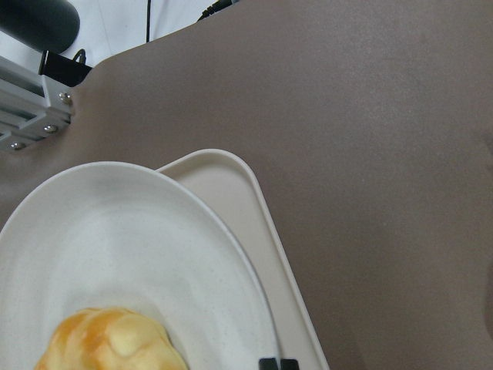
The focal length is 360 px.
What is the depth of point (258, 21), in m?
0.245
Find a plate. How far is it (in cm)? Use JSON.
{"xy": [110, 233], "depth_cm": 21.7}
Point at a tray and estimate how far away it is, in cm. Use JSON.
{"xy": [214, 173], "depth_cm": 23.8}
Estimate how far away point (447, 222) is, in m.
0.194
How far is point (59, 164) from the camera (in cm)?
28.0
